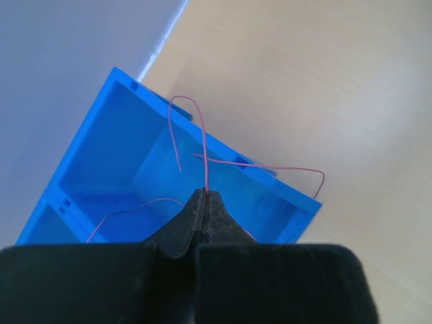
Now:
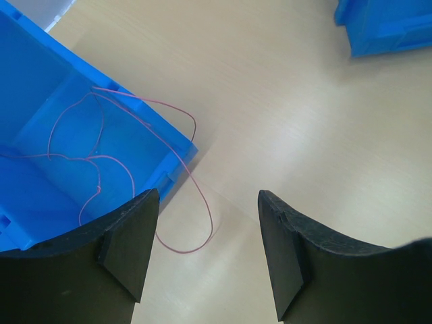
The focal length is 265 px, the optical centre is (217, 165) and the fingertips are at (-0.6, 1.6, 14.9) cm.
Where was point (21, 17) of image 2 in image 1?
[138, 88]
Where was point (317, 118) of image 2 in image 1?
out of view
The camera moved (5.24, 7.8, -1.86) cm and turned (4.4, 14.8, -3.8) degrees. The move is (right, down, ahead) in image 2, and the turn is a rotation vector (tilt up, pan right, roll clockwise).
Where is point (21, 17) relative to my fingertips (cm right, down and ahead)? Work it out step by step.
In image 1: (138, 88)
Lens distortion: small
With the camera's turn undone = (138, 88) rotated by (-4.4, -14.8, 3.8) degrees = (63, 94)
Shift in y = 94 − 17 = 77 px
Pixels from centre = 94 − 165 = -71 px
Depth = (focal length × move down − pixels from centre × move ahead) / shift = (265 × 7.8 − (-71) × (-1.86)) / 77 = (2067 − 132.06) / 77 = 1934.94 / 77 = 25.1 cm
Right of the camera ≈ -18.8 cm
Down from the camera ≈ -14.1 cm
From the fingertips = (right, down, depth) − fingertips = (-18.8, -14.1, 25.1) − (-0.6, 1.6, 14.9) = (-18.2, -15.7, 10.2) cm
Between the fingers? no
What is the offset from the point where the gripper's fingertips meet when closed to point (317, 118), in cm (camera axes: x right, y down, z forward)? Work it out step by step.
In image 1: out of view, so can't triangulate
Depth by eye ≈ 30.5 cm
Right of the camera = (x − centre x) × depth / focal length = (317 − 217) × 30.5 / 265 = 11.5 cm
Down from the camera = (y − centre y) × depth / focal length = (118 − 165) × 30.5 / 265 = -5.4 cm
From the fingertips = (right, down, depth) − fingertips = (11.5, -5.4, 30.5) − (-0.6, 1.6, 14.9) = (12.1, -7.0, 15.6) cm
Between the fingers? no
